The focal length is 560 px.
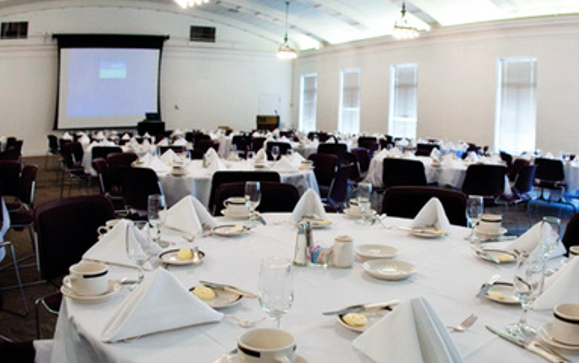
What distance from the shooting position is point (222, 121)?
2237cm

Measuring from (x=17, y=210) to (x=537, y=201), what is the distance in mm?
8901

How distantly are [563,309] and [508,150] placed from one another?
44.5 feet

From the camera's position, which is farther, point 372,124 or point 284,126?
point 284,126

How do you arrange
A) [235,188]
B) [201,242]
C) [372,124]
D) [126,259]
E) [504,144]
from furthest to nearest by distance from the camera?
[372,124] > [504,144] > [235,188] > [201,242] > [126,259]

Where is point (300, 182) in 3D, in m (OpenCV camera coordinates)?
(0.13, 0.02, 6.49)

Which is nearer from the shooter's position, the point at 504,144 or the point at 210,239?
the point at 210,239

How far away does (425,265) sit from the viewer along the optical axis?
7.95 feet

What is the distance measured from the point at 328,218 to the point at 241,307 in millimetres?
1408

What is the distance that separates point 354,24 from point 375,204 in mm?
9349

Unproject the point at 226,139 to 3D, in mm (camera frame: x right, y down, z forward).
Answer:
(-1626, -1034, 14708)

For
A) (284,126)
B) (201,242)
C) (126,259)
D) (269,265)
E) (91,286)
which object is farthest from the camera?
(284,126)

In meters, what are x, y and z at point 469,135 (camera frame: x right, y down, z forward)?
(4.90, -1.22, 15.25)

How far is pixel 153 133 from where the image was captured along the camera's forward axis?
61.3 feet

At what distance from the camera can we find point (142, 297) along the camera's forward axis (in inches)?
66.5

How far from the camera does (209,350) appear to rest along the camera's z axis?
156 centimetres

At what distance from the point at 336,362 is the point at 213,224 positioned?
1679 mm

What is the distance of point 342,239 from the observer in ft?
7.93

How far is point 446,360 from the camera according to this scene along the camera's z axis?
4.40 feet

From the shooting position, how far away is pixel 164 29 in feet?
70.0

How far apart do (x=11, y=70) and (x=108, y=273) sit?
2052 cm

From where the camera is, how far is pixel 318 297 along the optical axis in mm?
1995

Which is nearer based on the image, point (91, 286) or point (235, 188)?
point (91, 286)
